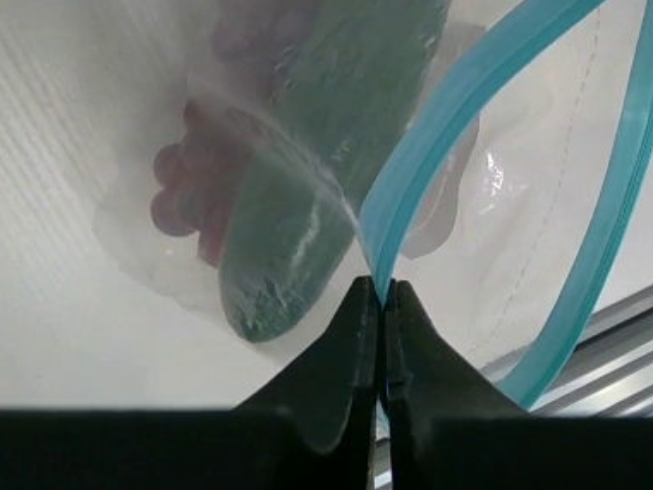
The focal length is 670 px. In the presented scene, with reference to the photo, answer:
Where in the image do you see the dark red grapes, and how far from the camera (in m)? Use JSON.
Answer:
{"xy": [231, 47], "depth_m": 0.298}

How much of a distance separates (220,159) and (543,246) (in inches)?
7.68

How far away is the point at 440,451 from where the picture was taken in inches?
1.40

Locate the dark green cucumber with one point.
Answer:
[360, 64]

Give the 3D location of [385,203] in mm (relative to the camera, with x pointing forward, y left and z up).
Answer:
(131, -12, 8)

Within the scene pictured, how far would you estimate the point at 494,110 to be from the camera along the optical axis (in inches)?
13.51

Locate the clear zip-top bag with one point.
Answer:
(531, 116)

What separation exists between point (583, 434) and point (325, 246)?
190 millimetres

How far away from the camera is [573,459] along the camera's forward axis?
0.106 ft

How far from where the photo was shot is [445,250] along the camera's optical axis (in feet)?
1.213

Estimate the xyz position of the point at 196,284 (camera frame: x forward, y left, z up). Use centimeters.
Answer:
(34.1, 6.3, -1.9)

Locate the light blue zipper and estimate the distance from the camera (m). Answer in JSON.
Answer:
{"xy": [506, 55], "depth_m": 0.130}

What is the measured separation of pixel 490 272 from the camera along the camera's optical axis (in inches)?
15.18

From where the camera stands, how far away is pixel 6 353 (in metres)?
0.332

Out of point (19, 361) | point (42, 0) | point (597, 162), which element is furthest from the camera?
point (597, 162)

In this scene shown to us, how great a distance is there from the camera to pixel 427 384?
8.8cm

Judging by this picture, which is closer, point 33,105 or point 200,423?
point 200,423

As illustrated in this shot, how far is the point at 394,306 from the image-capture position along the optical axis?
0.124m

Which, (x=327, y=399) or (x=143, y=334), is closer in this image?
(x=327, y=399)

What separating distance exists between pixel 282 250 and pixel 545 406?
0.939 feet

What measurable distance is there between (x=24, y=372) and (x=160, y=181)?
11.5cm
